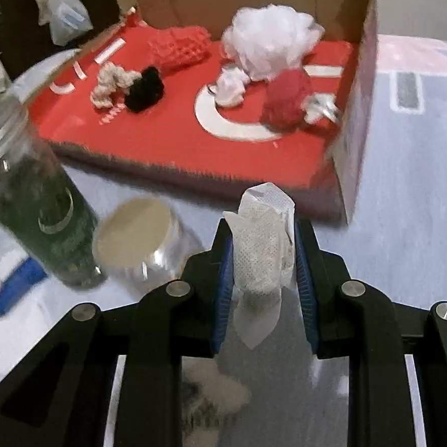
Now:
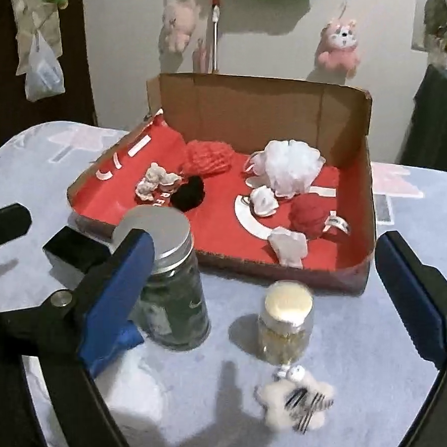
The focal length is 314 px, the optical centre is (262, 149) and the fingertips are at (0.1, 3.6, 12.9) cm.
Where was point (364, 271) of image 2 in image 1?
[329, 182]
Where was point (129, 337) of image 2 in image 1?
[29, 269]
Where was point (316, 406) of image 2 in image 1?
[199, 423]
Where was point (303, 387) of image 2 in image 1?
[192, 382]
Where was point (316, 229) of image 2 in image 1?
[286, 116]
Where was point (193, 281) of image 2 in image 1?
[32, 191]
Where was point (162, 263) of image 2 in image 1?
out of view
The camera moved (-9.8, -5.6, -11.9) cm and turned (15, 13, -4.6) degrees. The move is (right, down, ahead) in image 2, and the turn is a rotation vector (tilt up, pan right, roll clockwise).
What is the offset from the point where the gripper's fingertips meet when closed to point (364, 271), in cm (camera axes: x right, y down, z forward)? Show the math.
Match in image 1: (329, 182)
Lens distortion: too large to triangulate
Estimated depth ≈ 26.3 cm
Right of the camera ≈ 9.5 cm
Down from the camera ≈ 11.2 cm
Offset = (right, down, depth) − fingertips = (9.5, 11.2, 26.3) − (0.1, 3.6, 12.9) = (9.4, 7.6, 13.4) cm
If I closed now, would that point be between the fingertips? no
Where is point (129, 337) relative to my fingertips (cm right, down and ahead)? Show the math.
Match in image 1: (29, 269)
Lens distortion: too large to triangulate
Estimated depth ≈ 22.4 cm
Right of the camera ≈ -11.8 cm
Down from the camera ≈ 16.8 cm
Offset = (right, down, depth) − fingertips = (-11.8, 16.8, 22.4) − (0.1, 3.6, 12.9) = (-11.9, 13.2, 9.5) cm
If I closed now, would that point be between the fingertips? no
